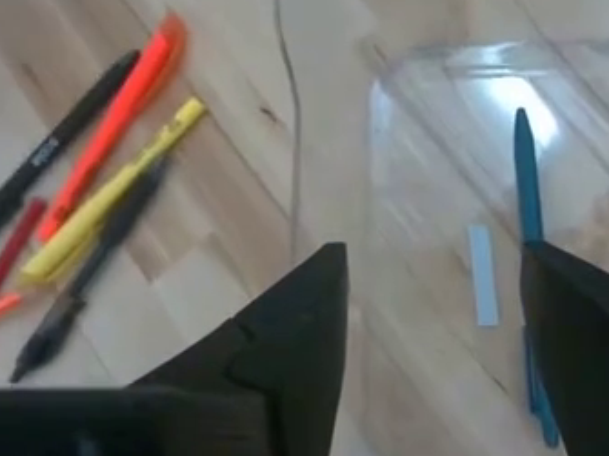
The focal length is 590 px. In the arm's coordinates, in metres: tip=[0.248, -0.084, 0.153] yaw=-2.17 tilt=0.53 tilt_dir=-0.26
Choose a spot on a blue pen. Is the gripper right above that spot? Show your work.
Blue pen: pixel (529, 195)
Going straight down, the gripper lands at: (471, 252)
Gap right in the picture ≈ 0.027 m
Gap up in the picture ≈ 0.026 m
Picture right, in the arm's axes = (cos(yaw), sin(yaw)) = (cos(-2.17), sin(-2.17)) = (-0.564, -0.826)
Picture up, in the arm's axes = (-sin(yaw), cos(yaw)) = (0.826, -0.564)
Move = gap right × picture right + gap up × picture up = 0.027 × (-0.564, -0.826) + 0.026 × (0.826, -0.564) = (0.006, -0.037) m
Goal = tip + move = (0.248, -0.084) + (0.006, -0.037) = (0.254, -0.121) m
Length of the move = √(0.006² + (-0.037)²) = 0.037 m
Lined up (within 0.02 m)? 0.037 ≥ 0.02, so no
